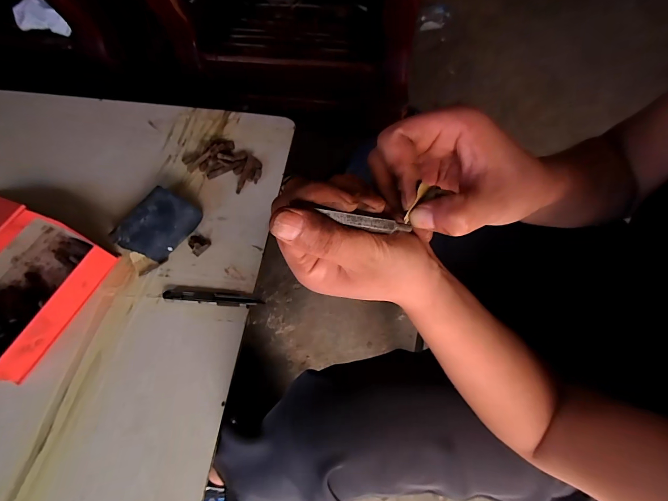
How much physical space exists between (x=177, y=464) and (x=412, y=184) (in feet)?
1.420

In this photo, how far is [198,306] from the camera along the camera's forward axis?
483 mm

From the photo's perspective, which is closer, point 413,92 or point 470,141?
point 470,141

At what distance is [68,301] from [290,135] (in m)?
0.442

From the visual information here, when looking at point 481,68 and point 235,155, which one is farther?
point 481,68

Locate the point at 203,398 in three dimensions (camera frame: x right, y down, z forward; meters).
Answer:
(-0.171, 0.195, 0.435)

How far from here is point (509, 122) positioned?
1.173 m

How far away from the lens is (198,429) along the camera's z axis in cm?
41.8

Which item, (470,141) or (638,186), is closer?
(470,141)

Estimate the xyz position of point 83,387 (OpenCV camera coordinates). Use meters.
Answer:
(-0.332, 0.183, 0.440)

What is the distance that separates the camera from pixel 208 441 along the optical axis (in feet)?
1.354

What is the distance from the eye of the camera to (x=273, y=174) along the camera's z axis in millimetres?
596

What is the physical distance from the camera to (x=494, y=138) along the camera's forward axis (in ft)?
0.620

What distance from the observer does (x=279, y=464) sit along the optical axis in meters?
0.290

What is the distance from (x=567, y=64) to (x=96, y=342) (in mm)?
1780

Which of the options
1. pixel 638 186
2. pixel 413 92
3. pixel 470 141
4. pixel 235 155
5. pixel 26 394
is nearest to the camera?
pixel 470 141

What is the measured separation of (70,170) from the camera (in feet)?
1.975

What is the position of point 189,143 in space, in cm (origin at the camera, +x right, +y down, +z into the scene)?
(-26.9, -20.0, 61.7)

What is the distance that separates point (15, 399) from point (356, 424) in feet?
1.562

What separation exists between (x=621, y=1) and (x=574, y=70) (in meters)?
0.607

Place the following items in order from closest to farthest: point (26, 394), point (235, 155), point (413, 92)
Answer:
point (26, 394)
point (235, 155)
point (413, 92)

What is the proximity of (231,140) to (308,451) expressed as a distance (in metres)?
0.538

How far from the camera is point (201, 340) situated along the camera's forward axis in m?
0.469
